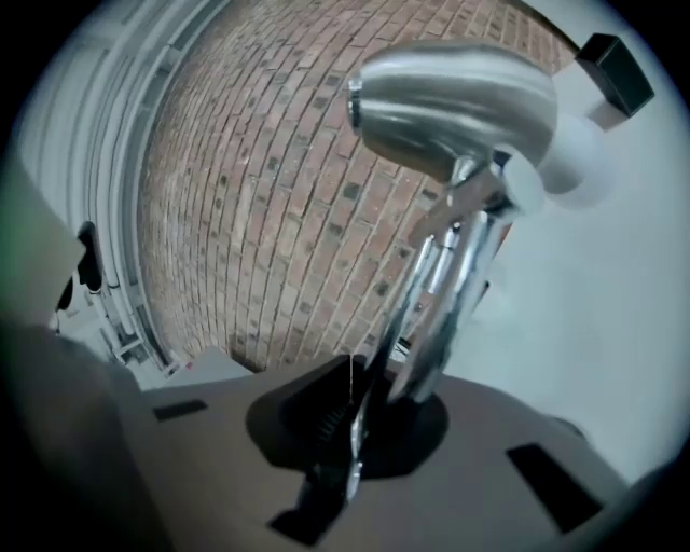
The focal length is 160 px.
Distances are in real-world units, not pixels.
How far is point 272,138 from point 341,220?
0.308 meters

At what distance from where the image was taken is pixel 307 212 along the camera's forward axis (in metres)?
0.395

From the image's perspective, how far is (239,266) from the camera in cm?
48.4

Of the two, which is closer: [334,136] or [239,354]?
[334,136]

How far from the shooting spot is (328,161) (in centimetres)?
34.6

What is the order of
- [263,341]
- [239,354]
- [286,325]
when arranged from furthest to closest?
[239,354] > [263,341] > [286,325]

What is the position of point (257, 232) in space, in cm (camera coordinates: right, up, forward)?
(-27.1, 12.8, 43.4)

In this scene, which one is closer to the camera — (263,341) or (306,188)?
(306,188)

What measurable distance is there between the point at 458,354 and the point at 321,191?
1.696 ft

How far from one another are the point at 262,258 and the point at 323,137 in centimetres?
37.4

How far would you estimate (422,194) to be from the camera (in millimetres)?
337

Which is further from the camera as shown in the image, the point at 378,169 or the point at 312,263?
the point at 312,263

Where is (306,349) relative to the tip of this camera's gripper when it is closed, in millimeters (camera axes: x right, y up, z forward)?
(-147, -215, 441)

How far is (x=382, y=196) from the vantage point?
355 mm

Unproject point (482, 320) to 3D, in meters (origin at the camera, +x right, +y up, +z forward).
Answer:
(0.281, -0.095, 0.282)

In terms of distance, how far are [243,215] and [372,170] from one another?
1.275 ft

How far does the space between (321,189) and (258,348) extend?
65.4 centimetres

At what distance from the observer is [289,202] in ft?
1.289

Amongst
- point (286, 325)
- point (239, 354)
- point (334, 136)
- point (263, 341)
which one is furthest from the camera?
point (239, 354)

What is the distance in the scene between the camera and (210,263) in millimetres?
506

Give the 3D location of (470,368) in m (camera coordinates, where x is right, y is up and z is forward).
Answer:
(0.257, -0.196, 0.271)

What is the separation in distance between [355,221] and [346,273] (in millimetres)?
135

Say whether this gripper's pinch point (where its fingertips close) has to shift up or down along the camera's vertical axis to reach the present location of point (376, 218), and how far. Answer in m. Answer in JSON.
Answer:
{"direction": "up", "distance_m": 0.190}

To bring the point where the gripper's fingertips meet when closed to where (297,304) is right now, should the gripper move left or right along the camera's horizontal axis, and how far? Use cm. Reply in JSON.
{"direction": "left", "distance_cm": 15.6}

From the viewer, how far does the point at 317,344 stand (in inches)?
20.86

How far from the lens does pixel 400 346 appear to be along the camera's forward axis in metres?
0.443

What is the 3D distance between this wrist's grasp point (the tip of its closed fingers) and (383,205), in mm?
346
